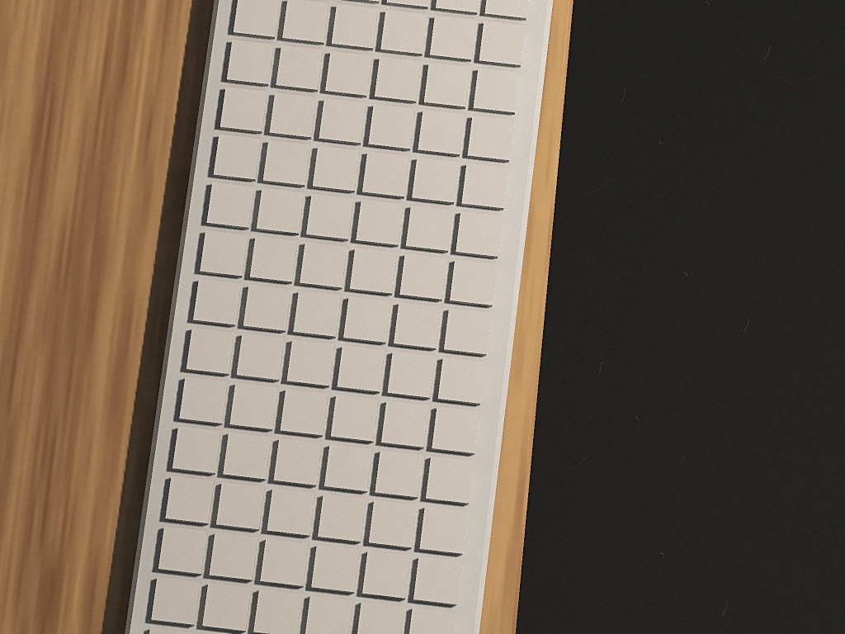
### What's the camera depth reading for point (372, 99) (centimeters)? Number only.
123

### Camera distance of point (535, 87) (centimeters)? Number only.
124

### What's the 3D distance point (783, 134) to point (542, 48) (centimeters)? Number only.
88

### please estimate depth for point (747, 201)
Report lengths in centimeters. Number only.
209

